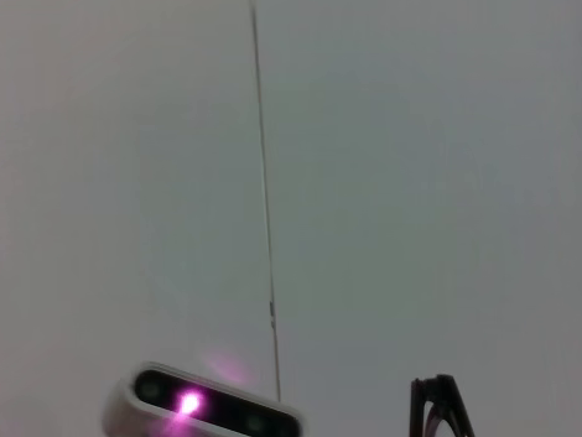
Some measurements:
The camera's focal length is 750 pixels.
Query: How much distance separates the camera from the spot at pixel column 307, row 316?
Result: 752 millimeters
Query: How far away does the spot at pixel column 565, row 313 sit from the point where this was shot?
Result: 772 millimeters
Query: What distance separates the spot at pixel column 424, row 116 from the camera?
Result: 773 millimeters
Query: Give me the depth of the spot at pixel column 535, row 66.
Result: 780 millimeters
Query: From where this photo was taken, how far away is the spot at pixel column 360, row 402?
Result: 753 millimeters
